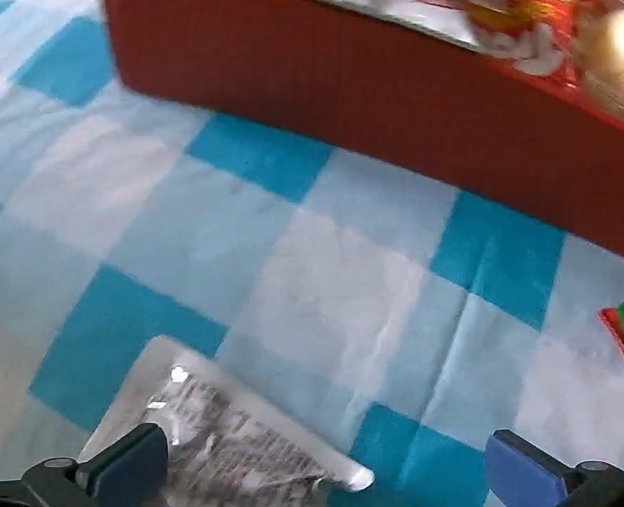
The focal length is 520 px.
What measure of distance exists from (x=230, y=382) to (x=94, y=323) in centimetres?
5.4

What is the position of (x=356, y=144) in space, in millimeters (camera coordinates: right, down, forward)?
(19, -46, 216)

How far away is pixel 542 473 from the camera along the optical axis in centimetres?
9.8

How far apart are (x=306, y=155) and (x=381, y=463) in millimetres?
126

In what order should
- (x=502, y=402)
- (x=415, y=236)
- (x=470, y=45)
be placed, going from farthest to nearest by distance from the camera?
1. (x=415, y=236)
2. (x=502, y=402)
3. (x=470, y=45)

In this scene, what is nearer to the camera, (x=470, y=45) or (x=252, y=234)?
(x=470, y=45)

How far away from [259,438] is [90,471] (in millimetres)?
77

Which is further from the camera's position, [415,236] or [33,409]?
[415,236]

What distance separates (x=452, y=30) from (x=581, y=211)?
0.330 feet

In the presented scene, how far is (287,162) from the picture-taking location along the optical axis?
213 millimetres

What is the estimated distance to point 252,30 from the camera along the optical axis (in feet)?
0.575

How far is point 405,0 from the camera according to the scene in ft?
0.546

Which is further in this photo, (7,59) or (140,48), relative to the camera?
(7,59)

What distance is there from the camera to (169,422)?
0.530 feet

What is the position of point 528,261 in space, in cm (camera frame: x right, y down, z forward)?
(9.3, 0.2, 21.0)

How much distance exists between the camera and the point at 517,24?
19.7 centimetres

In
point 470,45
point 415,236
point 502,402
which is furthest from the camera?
point 415,236

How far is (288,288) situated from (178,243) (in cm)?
4.5

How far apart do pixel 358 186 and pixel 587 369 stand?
123mm

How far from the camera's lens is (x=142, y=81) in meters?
0.213

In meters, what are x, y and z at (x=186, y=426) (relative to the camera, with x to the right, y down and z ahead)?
(-0.042, 0.057, 0.162)

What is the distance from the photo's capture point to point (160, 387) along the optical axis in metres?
0.166

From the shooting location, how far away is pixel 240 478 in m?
0.157
